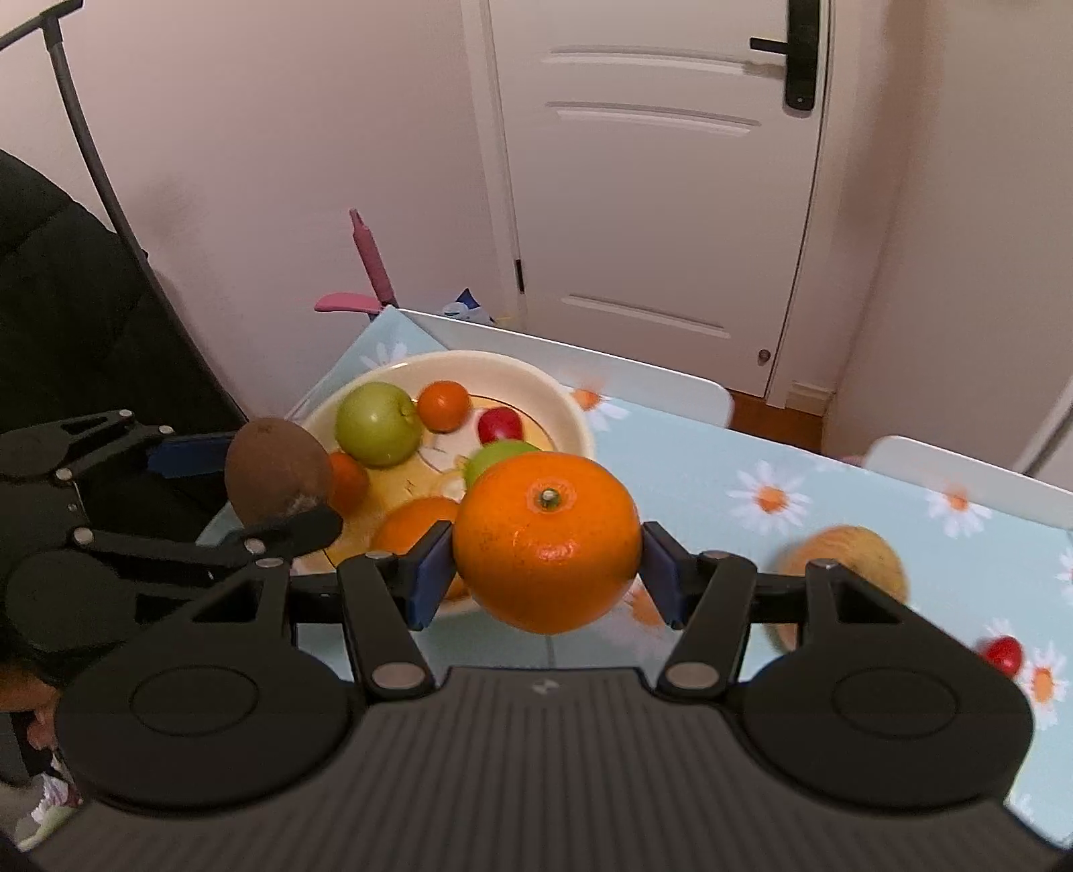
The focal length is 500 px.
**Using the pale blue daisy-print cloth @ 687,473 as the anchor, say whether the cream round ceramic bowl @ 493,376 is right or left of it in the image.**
left

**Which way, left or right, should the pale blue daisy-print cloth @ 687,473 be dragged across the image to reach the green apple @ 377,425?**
left

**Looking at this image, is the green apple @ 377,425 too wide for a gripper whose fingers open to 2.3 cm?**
yes

